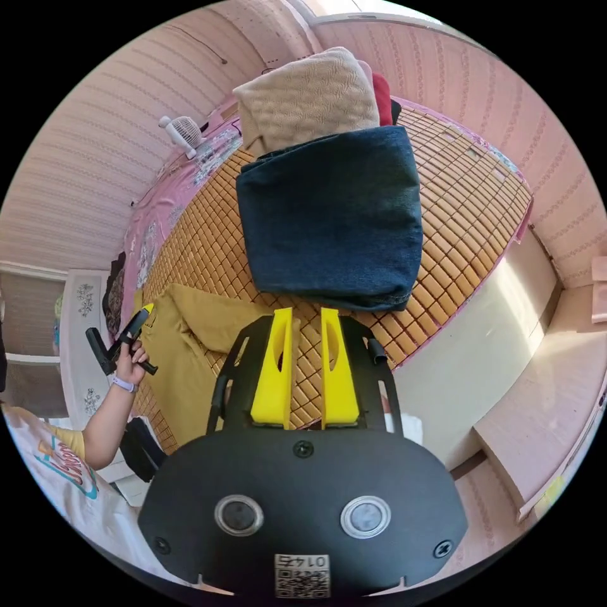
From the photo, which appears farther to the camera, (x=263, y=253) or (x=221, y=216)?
(x=221, y=216)

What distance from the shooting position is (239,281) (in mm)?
414

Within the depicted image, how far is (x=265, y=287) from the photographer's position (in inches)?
12.43

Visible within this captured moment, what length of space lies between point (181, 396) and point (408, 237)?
0.765 metres

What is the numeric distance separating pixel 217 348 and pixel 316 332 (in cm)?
27.5

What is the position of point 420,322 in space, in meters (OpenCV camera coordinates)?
(0.205, 0.019, 0.270)

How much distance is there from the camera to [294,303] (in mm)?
357

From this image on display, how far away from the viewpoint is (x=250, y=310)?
1.307 feet

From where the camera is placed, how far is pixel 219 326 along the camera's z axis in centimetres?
43.5

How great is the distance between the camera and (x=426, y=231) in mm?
268

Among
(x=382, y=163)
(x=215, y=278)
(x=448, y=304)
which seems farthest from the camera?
(x=215, y=278)

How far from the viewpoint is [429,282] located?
0.870 feet

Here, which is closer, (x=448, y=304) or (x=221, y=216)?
(x=448, y=304)

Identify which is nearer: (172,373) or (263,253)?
(263,253)

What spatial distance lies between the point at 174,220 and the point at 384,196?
0.820 metres

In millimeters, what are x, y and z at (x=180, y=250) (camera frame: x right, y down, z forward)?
(-452, -225, 545)

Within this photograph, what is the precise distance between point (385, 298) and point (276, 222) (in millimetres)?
215

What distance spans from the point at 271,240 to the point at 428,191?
34.3 cm

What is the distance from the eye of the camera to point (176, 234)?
0.577 m

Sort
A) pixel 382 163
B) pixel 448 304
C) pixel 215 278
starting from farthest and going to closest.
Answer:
pixel 215 278 → pixel 448 304 → pixel 382 163

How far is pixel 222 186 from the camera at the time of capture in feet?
1.588

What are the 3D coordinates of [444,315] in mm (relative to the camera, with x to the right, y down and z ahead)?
(247, 8, 255)

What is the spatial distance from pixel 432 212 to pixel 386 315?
0.230m
